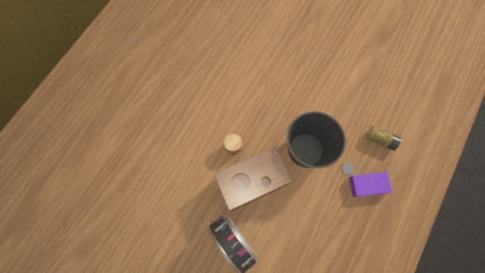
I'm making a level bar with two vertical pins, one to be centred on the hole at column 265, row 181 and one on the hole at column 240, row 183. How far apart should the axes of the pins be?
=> 1.5 inches
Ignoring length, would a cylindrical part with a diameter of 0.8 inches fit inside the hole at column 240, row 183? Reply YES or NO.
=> YES
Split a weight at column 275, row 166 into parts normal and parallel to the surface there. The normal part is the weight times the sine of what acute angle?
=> 90°
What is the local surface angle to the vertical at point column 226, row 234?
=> 67°
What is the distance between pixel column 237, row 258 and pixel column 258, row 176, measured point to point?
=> 4.8 inches
